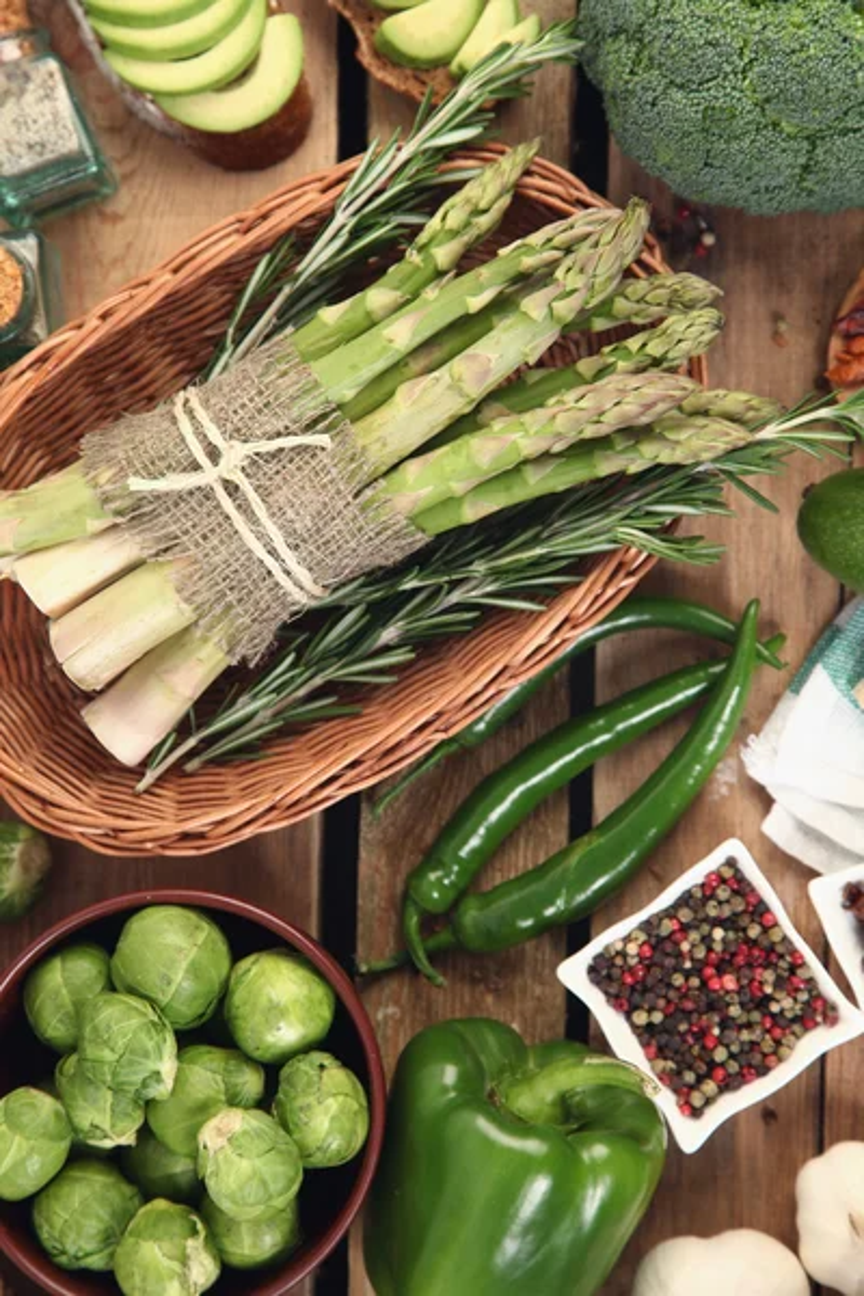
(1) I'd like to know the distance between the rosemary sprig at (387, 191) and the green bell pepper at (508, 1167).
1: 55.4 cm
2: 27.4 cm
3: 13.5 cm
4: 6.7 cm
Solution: 2
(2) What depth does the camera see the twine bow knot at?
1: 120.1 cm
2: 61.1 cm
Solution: 2
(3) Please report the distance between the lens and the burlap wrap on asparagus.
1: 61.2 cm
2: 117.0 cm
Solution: 1
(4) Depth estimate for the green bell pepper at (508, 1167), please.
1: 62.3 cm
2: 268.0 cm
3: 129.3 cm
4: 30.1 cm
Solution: 1
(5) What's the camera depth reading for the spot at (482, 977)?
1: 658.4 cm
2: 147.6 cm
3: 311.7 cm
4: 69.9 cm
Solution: 4
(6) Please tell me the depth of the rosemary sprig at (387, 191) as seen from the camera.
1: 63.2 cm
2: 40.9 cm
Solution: 1
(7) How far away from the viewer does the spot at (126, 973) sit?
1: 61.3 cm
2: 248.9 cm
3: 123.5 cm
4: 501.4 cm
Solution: 1
